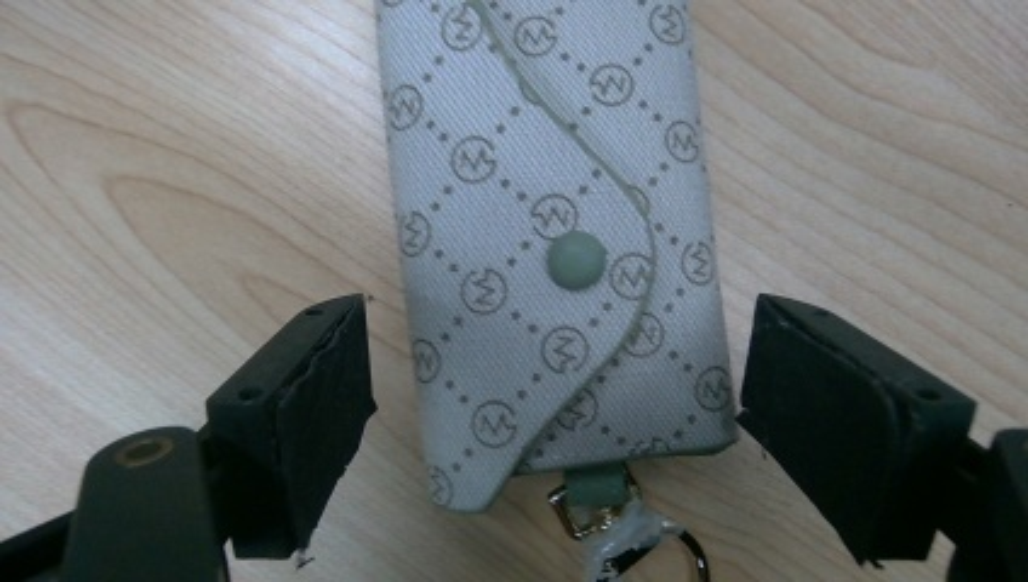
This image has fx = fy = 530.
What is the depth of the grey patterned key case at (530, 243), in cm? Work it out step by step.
Real size ≈ 6.0 cm
Edge pixels: (403, 259), (711, 222)
Size in pixels = sqrt((711 - 403)^2 + (259 - 222)^2) = 310 px
Depth = focal length * real size / size in pixels = 530 * 6.0 / 310 = 10.3 cm
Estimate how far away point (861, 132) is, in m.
0.122
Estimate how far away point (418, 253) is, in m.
0.099
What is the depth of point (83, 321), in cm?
12.1
